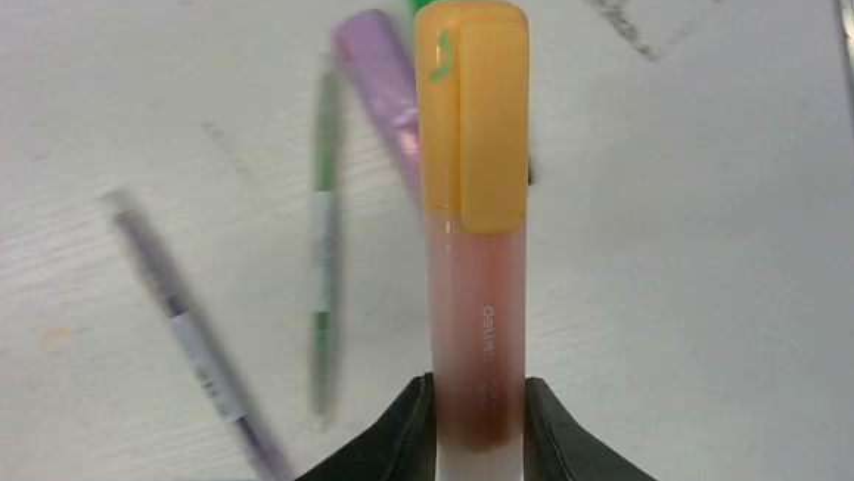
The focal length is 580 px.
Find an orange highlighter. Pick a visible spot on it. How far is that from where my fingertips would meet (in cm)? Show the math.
Where the fingertips would meet: at (478, 359), depth ≈ 14.9 cm
Orange highlighter: at (469, 37), depth ≈ 10.6 cm
Forward = object depth − fingertip depth = 10.6 − 14.9 = -4.3 cm
Right of the fingertips ≈ -0.1 cm
Down from the fingertips ≈ -6.4 cm
Distance = √(forward² + right² + down²) = √((-4.3)² + (-0.1)² + (-6.4)²) = 7.7 cm
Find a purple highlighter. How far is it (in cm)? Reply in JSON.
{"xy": [369, 45], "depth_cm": 21.7}
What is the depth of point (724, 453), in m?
0.275
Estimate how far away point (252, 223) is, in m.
0.235
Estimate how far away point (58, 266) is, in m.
0.230
